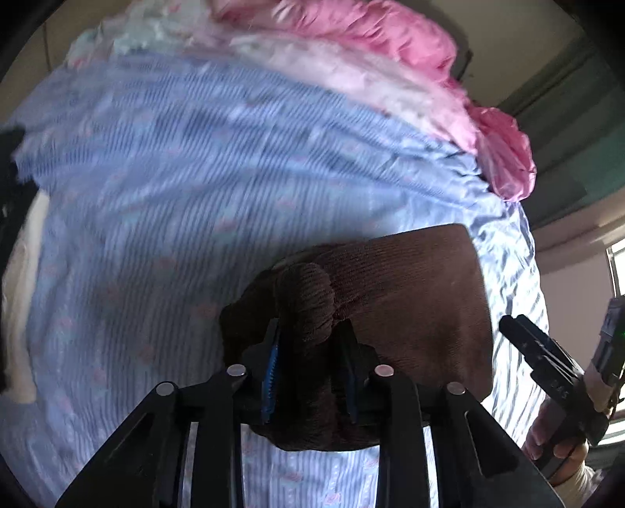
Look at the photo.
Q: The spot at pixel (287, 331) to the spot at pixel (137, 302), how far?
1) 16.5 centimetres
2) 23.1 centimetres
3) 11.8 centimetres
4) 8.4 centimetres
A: 1)
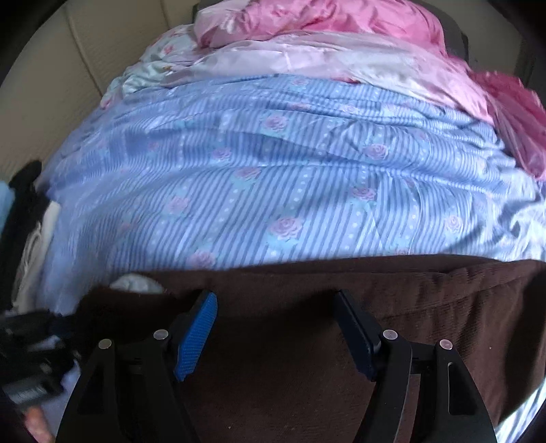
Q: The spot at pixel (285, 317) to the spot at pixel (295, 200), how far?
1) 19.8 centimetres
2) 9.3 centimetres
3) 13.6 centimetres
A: 2)
